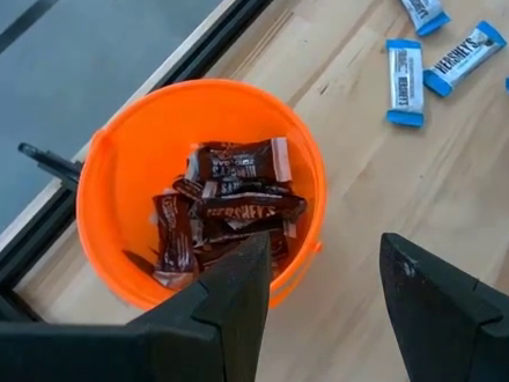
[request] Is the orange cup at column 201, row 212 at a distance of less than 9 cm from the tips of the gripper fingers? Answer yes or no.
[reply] No
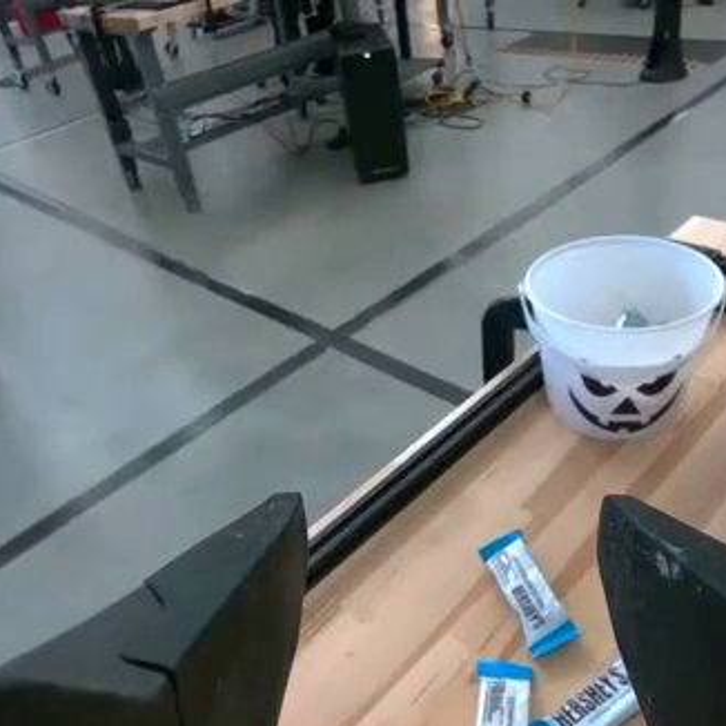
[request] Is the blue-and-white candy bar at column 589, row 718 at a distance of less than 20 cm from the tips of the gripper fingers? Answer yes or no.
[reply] No
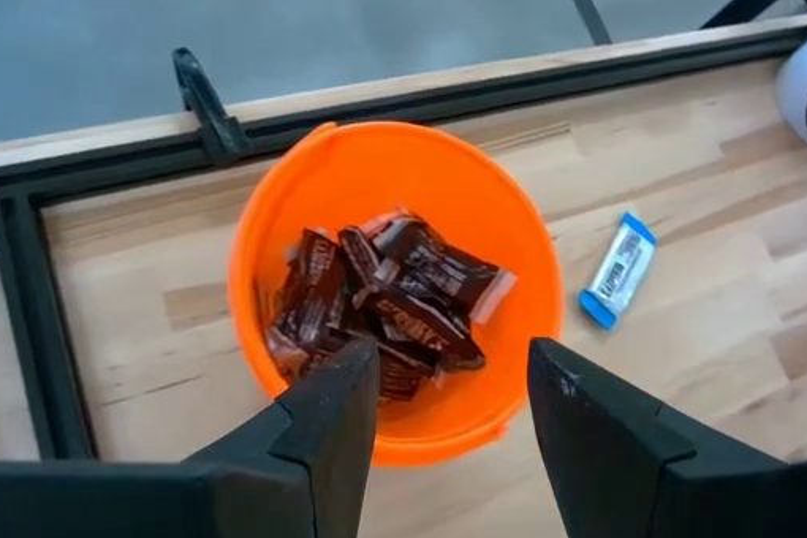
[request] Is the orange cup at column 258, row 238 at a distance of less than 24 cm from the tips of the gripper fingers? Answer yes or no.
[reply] Yes
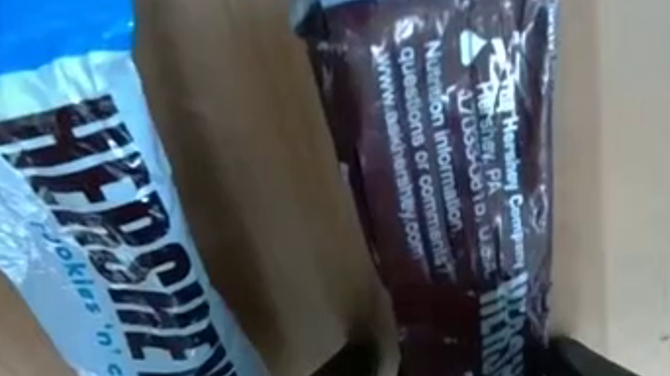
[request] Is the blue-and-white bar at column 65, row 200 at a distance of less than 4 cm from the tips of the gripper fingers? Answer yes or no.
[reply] No
